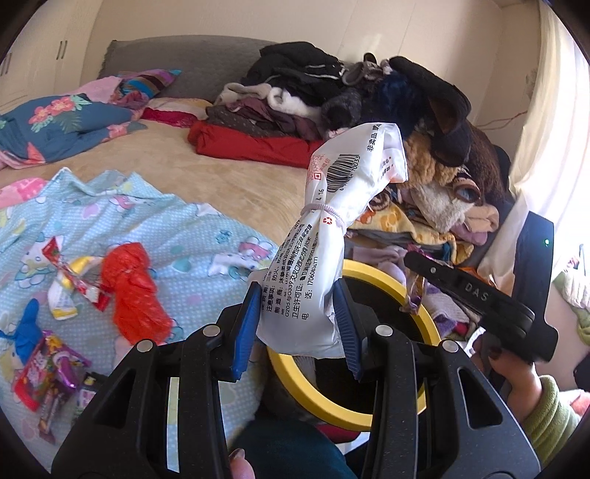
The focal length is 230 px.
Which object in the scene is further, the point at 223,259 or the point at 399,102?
the point at 399,102

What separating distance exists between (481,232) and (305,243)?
1005 mm

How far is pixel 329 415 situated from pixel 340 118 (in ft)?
2.808

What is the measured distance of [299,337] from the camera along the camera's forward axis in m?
0.108

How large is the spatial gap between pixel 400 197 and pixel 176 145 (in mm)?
898

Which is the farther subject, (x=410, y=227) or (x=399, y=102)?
(x=410, y=227)

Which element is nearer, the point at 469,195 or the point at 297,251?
the point at 297,251

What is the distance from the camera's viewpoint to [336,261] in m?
0.116

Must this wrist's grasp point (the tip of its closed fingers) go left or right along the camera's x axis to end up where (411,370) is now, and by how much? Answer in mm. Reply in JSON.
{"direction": "right", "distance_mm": 34}

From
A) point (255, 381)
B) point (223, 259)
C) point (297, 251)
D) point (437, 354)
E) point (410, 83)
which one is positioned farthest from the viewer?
point (410, 83)

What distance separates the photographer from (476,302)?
0.395 feet

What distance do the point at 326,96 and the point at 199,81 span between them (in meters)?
0.964

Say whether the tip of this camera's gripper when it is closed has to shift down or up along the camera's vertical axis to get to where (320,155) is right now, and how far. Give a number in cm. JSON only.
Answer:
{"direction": "up", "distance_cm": 9.0}

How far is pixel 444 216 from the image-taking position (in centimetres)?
71.1

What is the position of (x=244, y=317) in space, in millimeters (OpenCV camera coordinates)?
(-20, 33, 85)

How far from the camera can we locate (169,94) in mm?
1163

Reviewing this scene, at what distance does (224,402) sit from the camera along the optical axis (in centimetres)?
17.8

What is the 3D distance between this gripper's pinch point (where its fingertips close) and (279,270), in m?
0.022

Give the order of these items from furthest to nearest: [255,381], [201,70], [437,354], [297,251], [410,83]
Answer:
[201,70] → [410,83] → [255,381] → [297,251] → [437,354]

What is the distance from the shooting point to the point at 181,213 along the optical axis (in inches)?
14.33

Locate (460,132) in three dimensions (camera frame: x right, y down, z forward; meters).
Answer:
(0.579, -0.357, 0.576)

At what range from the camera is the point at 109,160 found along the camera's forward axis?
1.649 ft

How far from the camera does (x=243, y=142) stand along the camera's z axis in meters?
0.714

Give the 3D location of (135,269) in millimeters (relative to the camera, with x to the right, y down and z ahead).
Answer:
(-186, 41, 216)

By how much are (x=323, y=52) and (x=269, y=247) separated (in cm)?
115.8

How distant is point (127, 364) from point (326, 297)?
0.302 feet

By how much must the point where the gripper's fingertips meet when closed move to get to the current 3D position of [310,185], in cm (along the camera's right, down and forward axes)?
(1.0, -6.6, 1.4)
